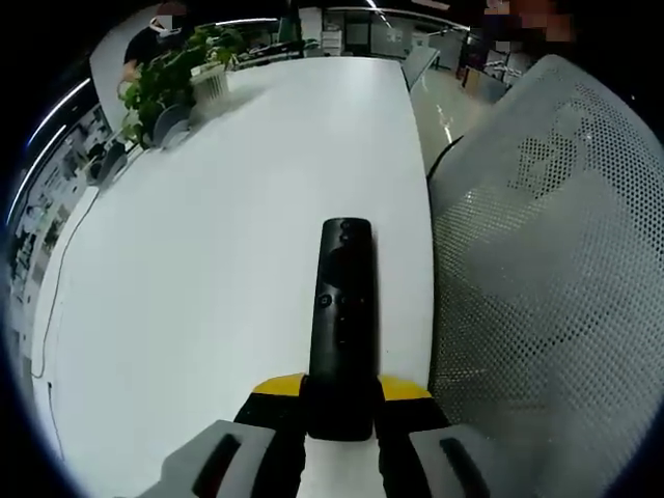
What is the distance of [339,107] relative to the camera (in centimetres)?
31.0

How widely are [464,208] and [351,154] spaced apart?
0.468ft

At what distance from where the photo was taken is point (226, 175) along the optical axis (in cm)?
21.9

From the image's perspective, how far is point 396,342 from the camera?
0.431 ft

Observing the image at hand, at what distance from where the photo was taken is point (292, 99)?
0.349m

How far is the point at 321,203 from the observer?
0.189 metres

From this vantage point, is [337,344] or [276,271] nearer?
[337,344]

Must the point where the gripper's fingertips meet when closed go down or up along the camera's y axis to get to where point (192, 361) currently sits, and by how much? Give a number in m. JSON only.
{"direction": "down", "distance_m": 0.020}

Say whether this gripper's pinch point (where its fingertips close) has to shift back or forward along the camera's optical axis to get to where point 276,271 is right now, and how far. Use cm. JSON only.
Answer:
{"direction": "forward", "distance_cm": 3.3}

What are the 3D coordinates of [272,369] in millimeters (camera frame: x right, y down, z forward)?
(-45, 66, 123)

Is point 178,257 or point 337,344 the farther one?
point 178,257

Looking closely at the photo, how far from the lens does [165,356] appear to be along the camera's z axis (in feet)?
0.397

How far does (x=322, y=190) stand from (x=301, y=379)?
16.2cm

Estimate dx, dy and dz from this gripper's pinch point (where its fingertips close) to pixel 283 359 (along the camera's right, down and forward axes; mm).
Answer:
(-35, 9, 2)

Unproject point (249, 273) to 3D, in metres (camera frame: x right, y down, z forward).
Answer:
(-0.071, 0.006, 0.156)

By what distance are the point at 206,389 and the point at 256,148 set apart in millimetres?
276

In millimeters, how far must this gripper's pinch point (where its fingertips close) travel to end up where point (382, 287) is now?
53

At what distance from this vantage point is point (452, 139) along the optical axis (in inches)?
7.22

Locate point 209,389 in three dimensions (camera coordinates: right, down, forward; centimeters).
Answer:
(-9.3, 8.6, 11.3)

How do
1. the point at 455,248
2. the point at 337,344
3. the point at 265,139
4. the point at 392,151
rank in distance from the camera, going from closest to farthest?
1. the point at 337,344
2. the point at 455,248
3. the point at 392,151
4. the point at 265,139

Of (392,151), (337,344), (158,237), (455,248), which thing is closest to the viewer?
(337,344)

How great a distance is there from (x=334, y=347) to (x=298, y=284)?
2.29 inches

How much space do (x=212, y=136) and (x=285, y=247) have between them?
31.0 centimetres

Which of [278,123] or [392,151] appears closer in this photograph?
[392,151]

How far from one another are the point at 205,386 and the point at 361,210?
0.187m

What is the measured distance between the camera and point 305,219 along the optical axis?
0.180 m

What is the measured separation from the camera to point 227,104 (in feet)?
1.181
